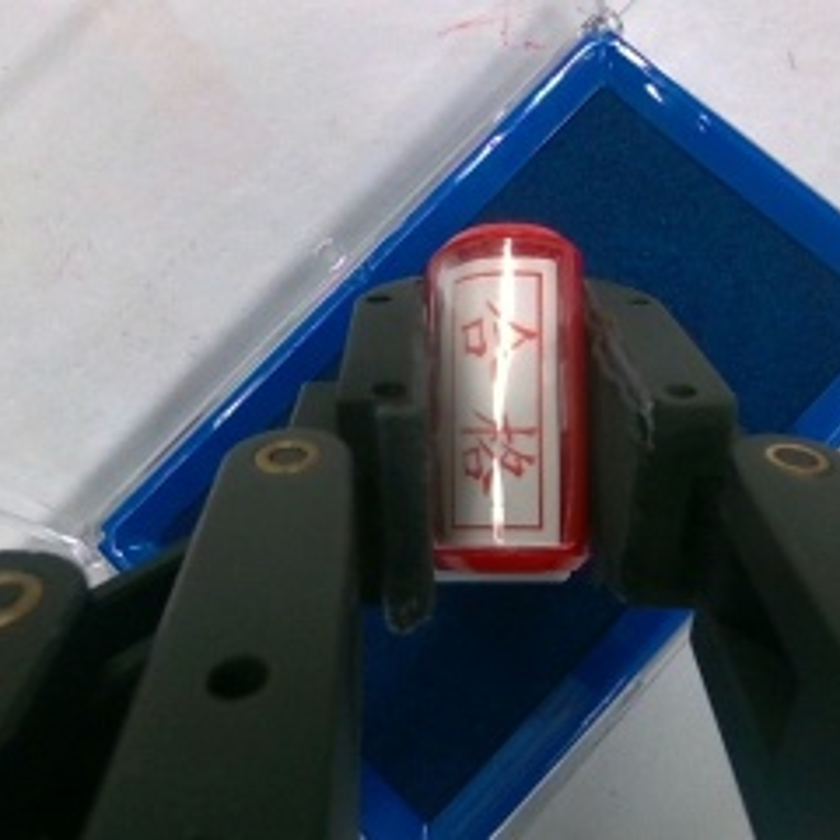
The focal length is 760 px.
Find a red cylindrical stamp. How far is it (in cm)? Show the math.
Pixel: (505, 330)
Edges: (507, 225), (507, 572)
Apparent span = 572 - 225 = 347 px
True span: about 4.7 cm
Distance = focal length * true span / apparent span = 760 * 4.7 / 347 = 10.3 cm
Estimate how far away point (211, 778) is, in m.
0.047
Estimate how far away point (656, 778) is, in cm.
13.5
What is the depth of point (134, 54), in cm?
16.5
